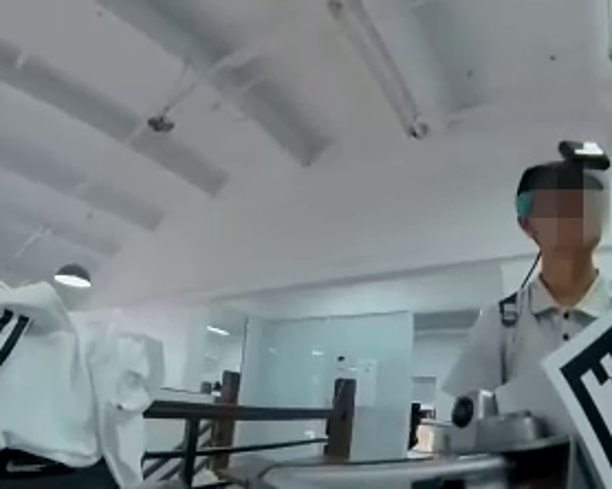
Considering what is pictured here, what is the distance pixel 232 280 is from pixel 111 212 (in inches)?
80.23

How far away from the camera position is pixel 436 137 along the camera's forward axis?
306.0cm

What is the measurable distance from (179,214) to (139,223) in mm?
593

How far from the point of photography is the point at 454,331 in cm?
435.7

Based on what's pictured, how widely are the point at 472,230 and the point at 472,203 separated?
223mm

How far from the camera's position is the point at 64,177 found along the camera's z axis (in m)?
3.554

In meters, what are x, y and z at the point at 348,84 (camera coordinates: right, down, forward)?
(0.393, -1.346, 2.846)

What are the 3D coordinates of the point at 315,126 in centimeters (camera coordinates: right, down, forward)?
(11.9, -115.1, 332.6)

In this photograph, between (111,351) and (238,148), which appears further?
(238,148)

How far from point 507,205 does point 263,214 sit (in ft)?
7.564

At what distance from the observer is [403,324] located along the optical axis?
14.091ft

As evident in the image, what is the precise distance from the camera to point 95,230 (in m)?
4.453

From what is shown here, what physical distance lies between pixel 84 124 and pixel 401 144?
3.164 m

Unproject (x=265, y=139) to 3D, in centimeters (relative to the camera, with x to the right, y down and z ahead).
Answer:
(-38.9, -108.3, 344.3)

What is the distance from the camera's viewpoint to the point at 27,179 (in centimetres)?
330.8

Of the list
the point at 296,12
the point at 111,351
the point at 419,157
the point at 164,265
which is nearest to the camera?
the point at 111,351

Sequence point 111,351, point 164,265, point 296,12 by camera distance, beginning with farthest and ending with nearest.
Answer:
1. point 164,265
2. point 296,12
3. point 111,351

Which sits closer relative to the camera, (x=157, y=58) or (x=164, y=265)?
(x=157, y=58)

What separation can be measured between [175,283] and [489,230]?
3428mm

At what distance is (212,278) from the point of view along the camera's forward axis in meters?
3.725

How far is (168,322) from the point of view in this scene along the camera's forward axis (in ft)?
13.569

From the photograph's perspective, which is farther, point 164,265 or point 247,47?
point 164,265

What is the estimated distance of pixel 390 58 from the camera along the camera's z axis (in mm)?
2413
